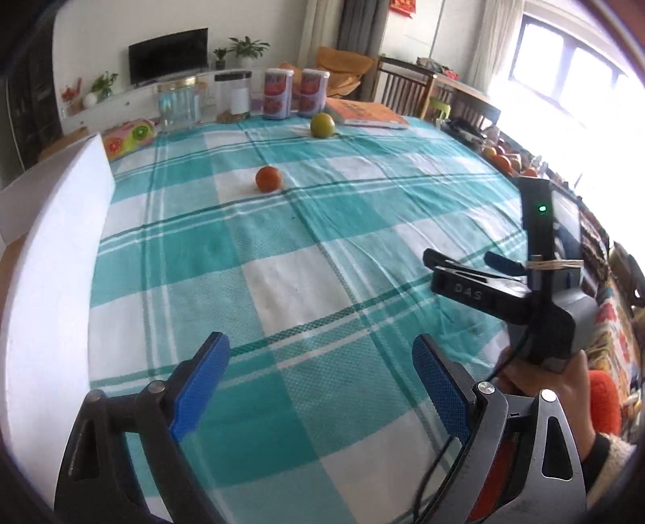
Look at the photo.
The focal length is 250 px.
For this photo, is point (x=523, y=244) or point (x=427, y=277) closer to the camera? point (x=427, y=277)
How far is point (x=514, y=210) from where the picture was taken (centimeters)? 40.1 cm
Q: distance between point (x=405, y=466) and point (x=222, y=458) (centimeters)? 12.8 cm
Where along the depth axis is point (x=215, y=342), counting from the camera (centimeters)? 9.9 cm
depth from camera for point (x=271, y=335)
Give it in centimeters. 18.6 cm
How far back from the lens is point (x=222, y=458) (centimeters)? 12.1 cm
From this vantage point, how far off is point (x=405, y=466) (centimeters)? 12.8 cm
